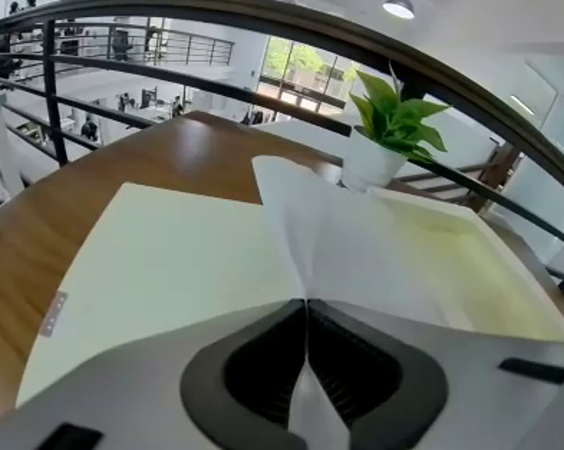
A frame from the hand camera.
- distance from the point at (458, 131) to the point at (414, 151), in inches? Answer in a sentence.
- The distance of the point at (458, 131) from the point at (414, 151) is about 86.5 in.
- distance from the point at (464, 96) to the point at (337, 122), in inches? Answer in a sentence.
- The distance of the point at (464, 96) from the point at (337, 122) is about 12.4 in.
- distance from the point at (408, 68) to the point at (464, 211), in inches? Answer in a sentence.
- The distance of the point at (408, 68) from the point at (464, 211) is about 12.9 in.
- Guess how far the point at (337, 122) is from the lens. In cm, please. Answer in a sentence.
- The depth of the point at (337, 122) is 47.9 cm.
